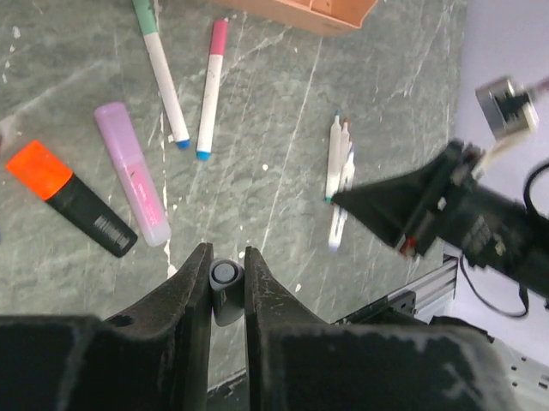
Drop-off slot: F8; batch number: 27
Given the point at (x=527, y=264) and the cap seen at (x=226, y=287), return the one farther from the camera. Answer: point at (x=527, y=264)
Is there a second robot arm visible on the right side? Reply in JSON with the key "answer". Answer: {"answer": "yes"}
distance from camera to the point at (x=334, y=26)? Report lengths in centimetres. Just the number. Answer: 39.6
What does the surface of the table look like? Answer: It is grey with pale streaks, scratches and small white specks.
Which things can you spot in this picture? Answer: Markers, a highlighter, a purple-pink tube, an orange box, robot arms and grippers
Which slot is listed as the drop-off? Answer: F8
